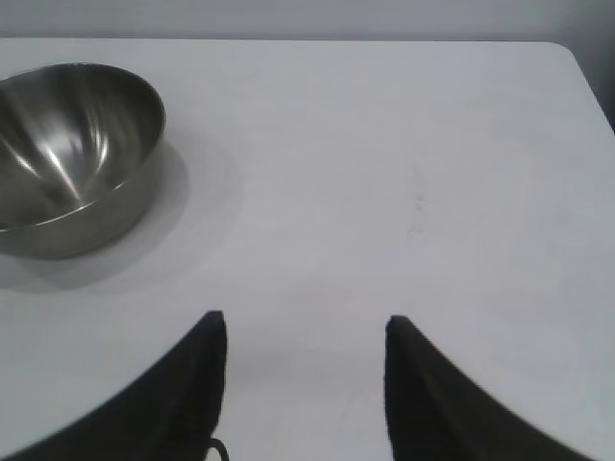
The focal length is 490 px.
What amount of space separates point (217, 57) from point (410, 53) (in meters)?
0.254

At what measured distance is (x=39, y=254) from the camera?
0.407 meters

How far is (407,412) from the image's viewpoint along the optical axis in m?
0.101

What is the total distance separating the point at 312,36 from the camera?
710 mm

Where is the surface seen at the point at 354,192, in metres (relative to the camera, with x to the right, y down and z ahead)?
(0.042, -0.027, 0.476)

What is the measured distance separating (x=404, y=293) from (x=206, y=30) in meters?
0.518

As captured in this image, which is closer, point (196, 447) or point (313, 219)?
point (196, 447)

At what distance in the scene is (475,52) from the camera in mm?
630

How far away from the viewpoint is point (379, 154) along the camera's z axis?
511mm

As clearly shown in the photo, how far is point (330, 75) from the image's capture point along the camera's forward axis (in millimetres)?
616

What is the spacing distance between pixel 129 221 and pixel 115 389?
14.4 cm

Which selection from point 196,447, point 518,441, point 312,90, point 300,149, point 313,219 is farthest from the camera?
point 312,90

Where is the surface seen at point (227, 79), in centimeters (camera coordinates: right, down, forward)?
(-10.5, -17.8, 62.5)

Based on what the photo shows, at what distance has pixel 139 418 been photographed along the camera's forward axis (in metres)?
0.074

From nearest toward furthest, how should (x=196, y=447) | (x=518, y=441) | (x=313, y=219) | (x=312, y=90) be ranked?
(x=518, y=441)
(x=196, y=447)
(x=313, y=219)
(x=312, y=90)

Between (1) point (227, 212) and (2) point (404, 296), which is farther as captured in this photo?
(1) point (227, 212)

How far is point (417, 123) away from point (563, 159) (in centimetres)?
14.9

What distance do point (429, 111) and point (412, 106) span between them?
0.020 metres

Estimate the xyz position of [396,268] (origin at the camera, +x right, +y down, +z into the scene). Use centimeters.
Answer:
(7.2, 4.1, 41.3)

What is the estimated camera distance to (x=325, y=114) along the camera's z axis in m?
0.563

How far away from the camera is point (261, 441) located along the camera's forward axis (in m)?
0.327

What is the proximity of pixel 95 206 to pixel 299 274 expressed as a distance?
168 millimetres

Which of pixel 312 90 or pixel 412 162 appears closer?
pixel 412 162
